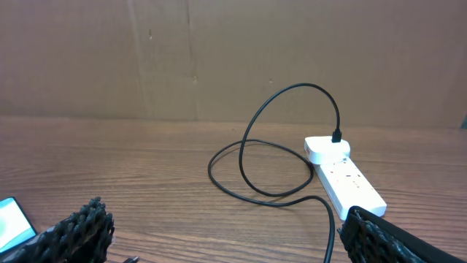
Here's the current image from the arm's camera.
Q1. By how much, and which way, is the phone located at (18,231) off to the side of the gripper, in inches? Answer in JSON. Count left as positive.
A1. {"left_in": 11.1}

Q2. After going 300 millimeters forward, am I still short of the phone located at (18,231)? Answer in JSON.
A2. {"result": false}

